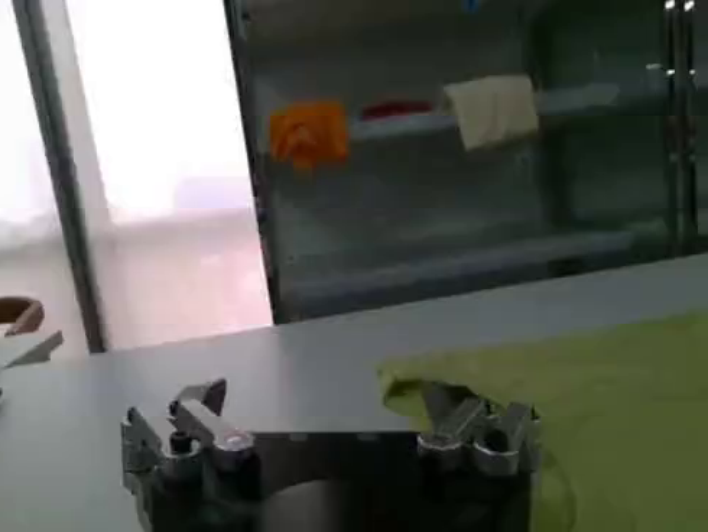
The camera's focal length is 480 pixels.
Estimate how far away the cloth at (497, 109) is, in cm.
118.4
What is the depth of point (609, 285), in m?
0.560
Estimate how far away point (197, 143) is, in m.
1.642
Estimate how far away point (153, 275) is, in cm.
172.9
